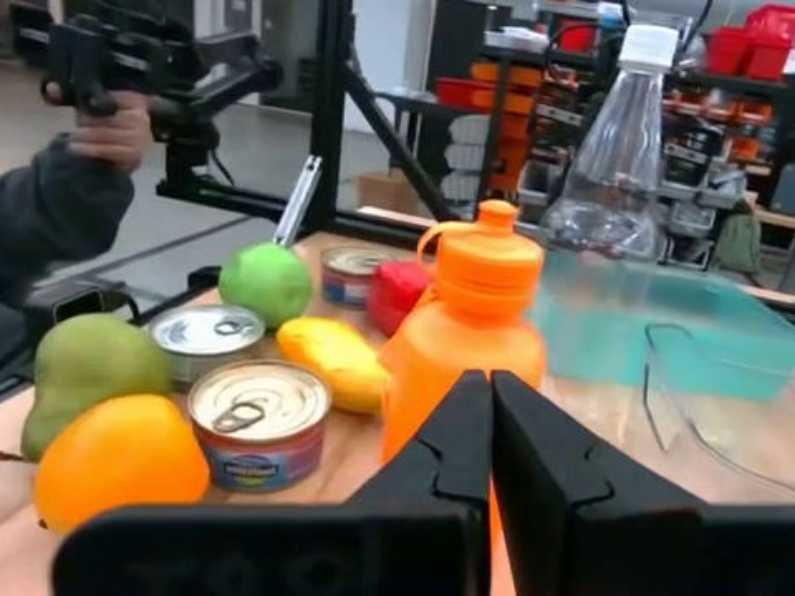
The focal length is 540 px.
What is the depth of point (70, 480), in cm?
24.5
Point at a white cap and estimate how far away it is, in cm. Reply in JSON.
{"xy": [650, 47], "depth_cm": 31.8}
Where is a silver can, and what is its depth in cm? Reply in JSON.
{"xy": [207, 333], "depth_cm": 41.5}
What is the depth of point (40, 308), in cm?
38.3
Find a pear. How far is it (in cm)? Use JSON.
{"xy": [101, 363], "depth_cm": 31.8}
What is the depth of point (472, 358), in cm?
23.8
